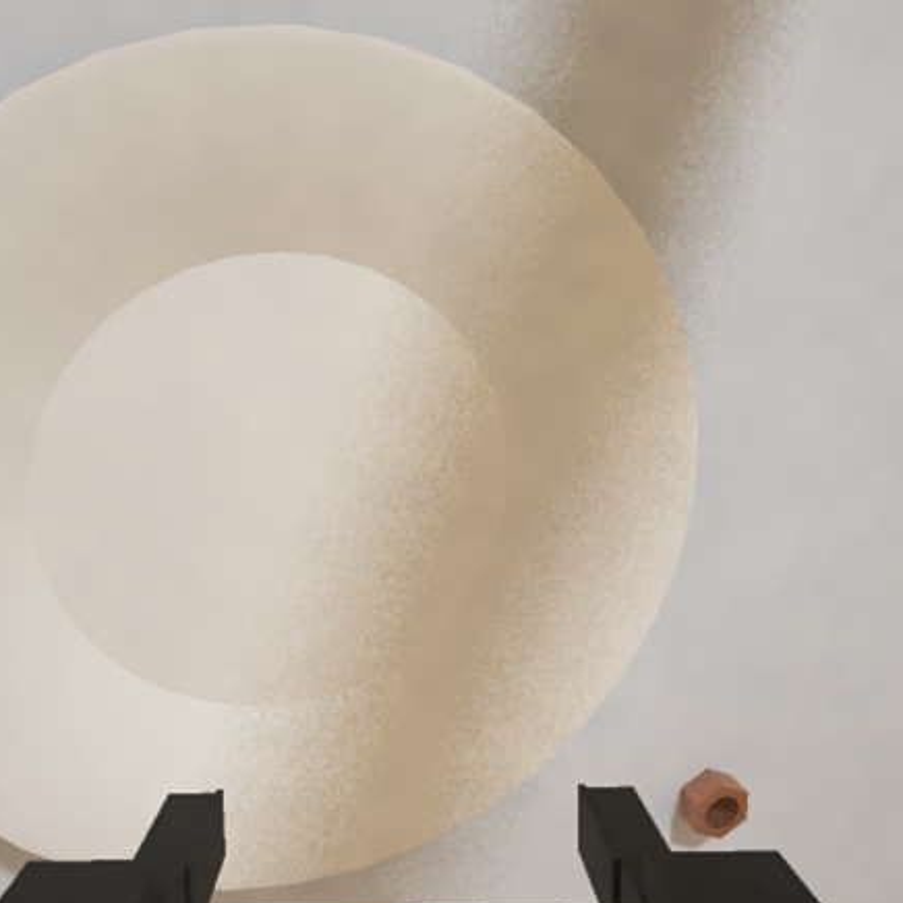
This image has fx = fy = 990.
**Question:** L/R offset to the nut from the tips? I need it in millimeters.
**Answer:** Right 92mm.

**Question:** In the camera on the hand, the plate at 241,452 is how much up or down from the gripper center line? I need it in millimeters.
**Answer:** Up 61mm.

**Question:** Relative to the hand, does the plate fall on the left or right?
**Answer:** Left.

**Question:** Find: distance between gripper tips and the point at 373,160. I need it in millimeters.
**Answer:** 120mm.

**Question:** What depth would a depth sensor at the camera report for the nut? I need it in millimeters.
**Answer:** 281mm.

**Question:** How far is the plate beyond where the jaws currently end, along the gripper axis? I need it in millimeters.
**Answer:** 41mm.

